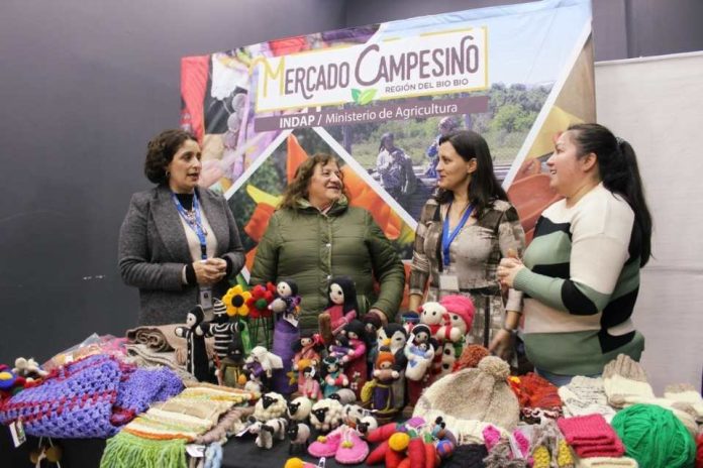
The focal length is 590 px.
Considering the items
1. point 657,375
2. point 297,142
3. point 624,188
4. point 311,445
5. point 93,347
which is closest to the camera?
point 311,445

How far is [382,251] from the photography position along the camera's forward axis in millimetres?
2578

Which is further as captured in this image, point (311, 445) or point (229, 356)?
point (229, 356)

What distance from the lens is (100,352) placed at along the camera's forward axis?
6.93 ft

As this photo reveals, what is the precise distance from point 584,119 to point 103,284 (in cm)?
273

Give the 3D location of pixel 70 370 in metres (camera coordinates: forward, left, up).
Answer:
(1.89, 0.89, -0.44)

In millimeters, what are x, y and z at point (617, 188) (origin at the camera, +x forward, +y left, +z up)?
(1834, -823, 142)

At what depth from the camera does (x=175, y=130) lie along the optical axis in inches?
104

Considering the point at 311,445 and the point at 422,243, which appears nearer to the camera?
the point at 311,445

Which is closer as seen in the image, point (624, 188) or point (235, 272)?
point (624, 188)

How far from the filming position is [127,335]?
2293 millimetres

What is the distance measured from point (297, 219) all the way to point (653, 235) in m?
1.57

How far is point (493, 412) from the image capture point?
1.54 meters

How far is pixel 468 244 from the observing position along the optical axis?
89.7 inches

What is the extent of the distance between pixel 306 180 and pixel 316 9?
347cm

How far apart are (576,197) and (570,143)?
173 millimetres

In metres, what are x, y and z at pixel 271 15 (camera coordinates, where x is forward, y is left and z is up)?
(4.82, 0.65, 1.78)

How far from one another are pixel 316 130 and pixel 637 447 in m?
2.30

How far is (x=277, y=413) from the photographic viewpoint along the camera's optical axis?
164 cm

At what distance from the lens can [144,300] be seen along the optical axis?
99.3 inches

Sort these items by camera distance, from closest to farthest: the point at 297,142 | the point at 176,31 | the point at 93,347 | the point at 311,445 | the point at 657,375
the point at 311,445 < the point at 93,347 < the point at 657,375 < the point at 297,142 < the point at 176,31

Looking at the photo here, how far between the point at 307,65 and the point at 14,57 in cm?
145

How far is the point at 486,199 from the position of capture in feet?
7.63
